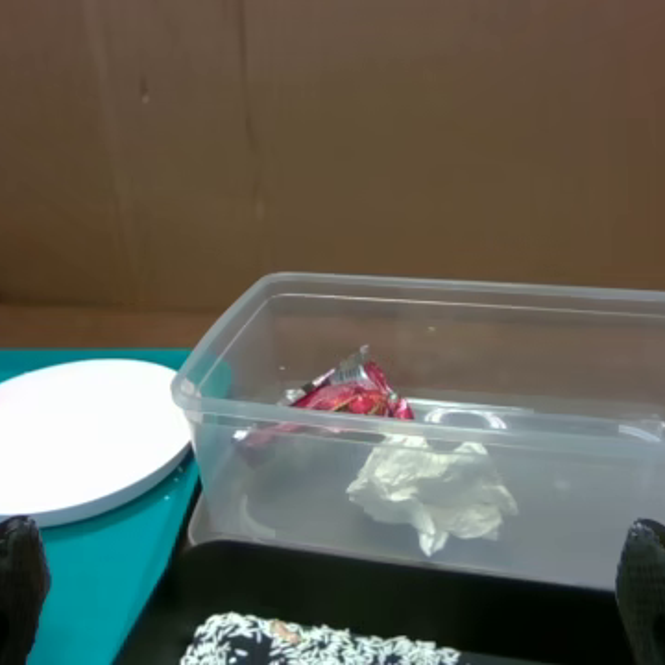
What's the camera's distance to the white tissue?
294 millimeters.
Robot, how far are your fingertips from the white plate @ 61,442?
384 millimeters.
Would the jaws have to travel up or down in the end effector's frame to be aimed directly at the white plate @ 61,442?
Down.
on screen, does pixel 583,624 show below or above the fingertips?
Below.
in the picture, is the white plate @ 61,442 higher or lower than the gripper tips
Higher.
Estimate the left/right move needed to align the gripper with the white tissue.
Right by 51 millimeters.
